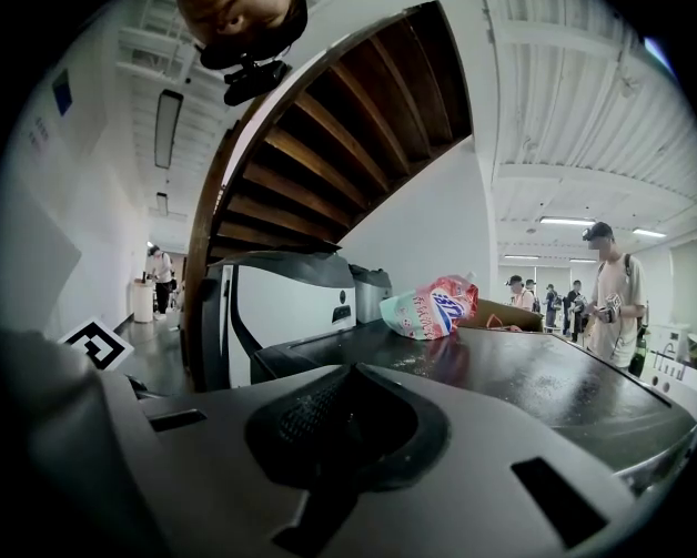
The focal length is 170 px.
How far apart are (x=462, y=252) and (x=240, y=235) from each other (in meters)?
2.08

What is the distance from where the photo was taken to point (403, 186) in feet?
5.32

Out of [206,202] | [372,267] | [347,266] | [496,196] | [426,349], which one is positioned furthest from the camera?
[496,196]

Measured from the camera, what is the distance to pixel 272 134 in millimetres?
832

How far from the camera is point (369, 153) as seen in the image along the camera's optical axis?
1.30 m

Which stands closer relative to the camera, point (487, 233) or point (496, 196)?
point (487, 233)

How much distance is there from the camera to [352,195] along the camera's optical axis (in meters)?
1.55

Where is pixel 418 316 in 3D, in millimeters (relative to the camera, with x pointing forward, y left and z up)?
(378, -169, -91)

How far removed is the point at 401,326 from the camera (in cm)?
39.4

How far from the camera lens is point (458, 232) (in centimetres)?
136.6

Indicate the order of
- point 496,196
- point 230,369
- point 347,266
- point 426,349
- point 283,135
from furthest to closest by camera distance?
point 496,196, point 283,135, point 347,266, point 230,369, point 426,349

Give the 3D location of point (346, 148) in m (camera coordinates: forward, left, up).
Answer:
(1.077, 0.020, 0.990)

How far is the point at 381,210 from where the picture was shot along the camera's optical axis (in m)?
1.77

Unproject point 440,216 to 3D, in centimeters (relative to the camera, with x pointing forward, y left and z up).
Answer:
(145.3, -89.1, 60.8)

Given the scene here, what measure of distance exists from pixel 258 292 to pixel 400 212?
1.61m

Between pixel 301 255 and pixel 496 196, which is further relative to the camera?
pixel 496 196

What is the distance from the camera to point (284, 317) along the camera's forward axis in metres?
0.50

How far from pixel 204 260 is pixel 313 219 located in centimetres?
113.9

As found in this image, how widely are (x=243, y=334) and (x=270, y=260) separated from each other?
27.0 cm

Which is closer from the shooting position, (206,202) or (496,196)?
(206,202)

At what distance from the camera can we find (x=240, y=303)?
1.727ft

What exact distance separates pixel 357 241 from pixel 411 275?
2.420 ft

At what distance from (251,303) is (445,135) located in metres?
2.10
